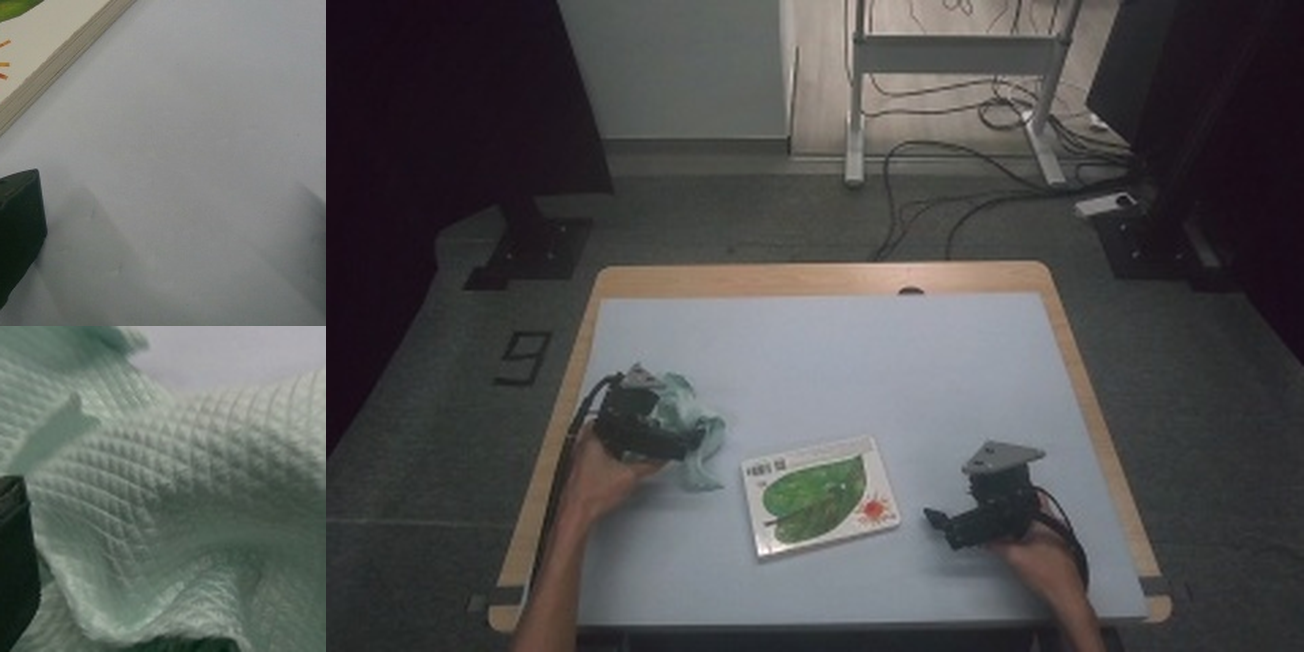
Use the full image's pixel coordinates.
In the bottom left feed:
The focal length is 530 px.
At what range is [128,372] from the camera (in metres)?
0.134

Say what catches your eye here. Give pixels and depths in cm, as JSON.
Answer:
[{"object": "bunched cloth", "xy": [254, 532], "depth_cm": 9.0}]

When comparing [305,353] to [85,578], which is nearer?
[85,578]

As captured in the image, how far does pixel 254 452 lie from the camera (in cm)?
8.2

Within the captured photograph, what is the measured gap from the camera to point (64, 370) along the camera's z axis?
0.130 metres

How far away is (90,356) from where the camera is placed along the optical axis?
133 mm

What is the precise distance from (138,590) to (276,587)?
2.6 cm

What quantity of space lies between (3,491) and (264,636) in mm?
52

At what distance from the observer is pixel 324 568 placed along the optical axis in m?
0.086

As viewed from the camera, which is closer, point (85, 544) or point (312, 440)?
point (312, 440)

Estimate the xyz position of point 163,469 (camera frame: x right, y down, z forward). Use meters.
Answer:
(0.000, -0.003, 0.091)

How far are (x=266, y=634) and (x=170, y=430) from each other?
0.041 meters

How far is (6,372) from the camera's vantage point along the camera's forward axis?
0.124m

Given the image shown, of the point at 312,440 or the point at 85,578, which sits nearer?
the point at 312,440

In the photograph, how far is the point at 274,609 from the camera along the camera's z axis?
9.5cm

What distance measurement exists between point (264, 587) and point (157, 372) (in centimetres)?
7.6

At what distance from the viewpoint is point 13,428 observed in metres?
0.124

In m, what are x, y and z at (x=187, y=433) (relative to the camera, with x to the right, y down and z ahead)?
(0.004, -0.009, 0.089)
